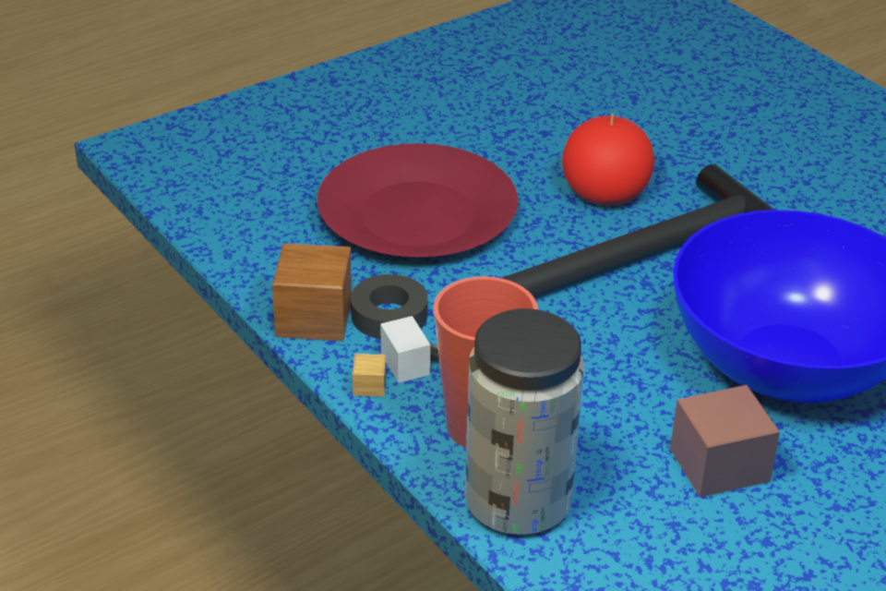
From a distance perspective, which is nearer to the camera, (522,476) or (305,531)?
(522,476)

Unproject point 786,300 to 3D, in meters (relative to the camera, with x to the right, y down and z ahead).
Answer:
(0.281, 0.004, 1.288)

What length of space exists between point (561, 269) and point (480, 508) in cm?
28.0

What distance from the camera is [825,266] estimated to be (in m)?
1.284

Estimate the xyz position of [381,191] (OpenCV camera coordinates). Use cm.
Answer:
(-5.5, -9.4, 142.1)

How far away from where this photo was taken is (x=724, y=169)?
1.466 meters

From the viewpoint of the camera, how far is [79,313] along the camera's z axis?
2.265 meters

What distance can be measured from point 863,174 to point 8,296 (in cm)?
132.2

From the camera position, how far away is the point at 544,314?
1052 millimetres

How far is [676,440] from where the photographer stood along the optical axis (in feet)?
3.774

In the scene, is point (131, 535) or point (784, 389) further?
point (131, 535)

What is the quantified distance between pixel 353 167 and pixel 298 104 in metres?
0.151

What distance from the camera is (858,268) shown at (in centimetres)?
127.0

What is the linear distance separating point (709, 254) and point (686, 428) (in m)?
0.194

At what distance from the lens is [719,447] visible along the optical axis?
1099mm

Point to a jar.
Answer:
(522,420)

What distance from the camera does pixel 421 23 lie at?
2.970m

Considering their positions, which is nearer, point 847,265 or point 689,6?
point 847,265
